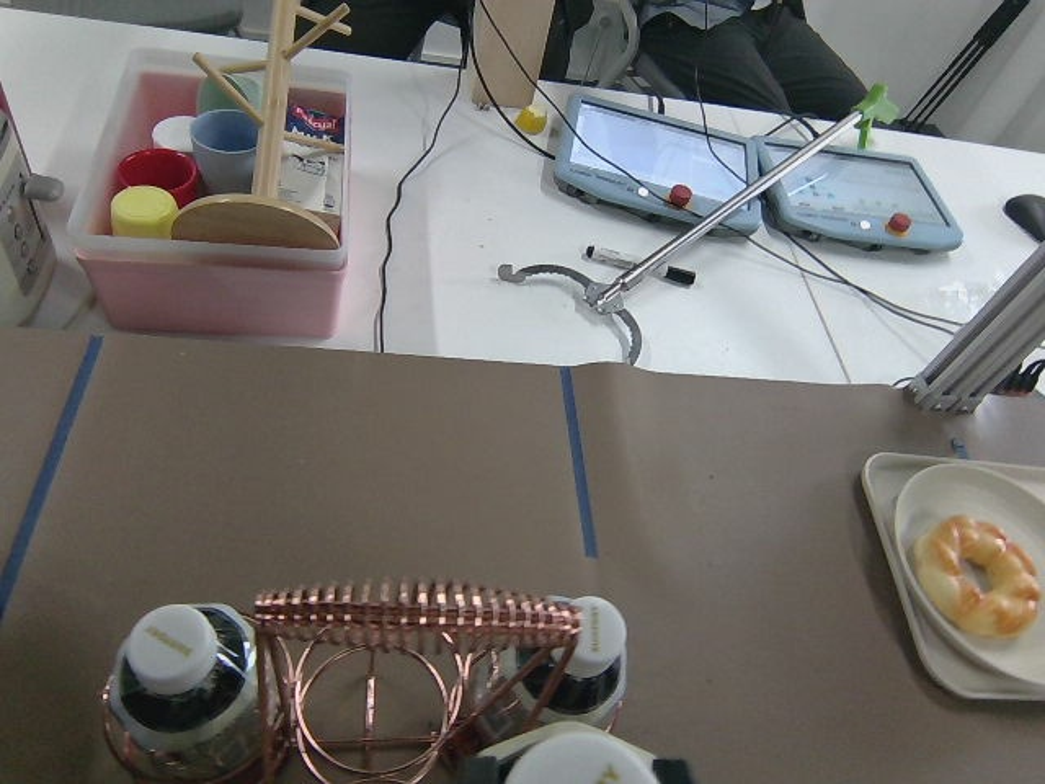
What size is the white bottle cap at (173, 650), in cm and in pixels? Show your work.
Real span ≈ 3.3 cm
Opposite edges: (149, 614), (196, 685)
Span in pixels = √((196 - 149)² + (685 - 614)²) = 85 px
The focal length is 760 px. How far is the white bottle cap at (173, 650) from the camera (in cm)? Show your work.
Depth = focal length × real span / span in pixels = 760 × 3.3 / 85 = 29.5 cm
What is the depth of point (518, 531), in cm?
59.1
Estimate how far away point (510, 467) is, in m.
0.625
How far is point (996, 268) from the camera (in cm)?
115.1
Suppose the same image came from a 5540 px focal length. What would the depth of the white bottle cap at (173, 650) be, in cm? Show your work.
Depth = focal length × real span / span in pixels = 5540 × 3.3 / 85 = 215.1 cm
